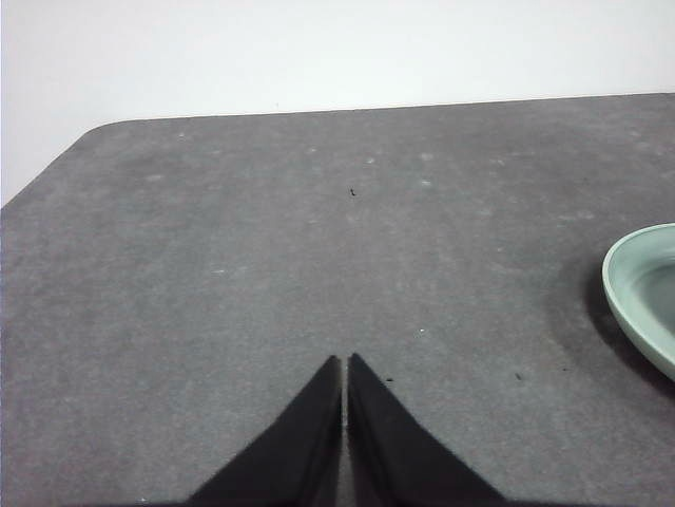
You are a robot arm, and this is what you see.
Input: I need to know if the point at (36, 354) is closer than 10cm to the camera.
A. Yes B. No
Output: B.
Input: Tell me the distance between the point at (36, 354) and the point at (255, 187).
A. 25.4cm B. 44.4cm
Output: A.
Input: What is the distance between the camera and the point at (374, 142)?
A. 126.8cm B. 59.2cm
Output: B.
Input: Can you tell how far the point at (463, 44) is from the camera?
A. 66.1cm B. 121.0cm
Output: A.
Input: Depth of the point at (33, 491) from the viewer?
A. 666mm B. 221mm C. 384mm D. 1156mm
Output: B.
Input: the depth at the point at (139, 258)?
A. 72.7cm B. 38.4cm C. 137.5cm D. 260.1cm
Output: B.
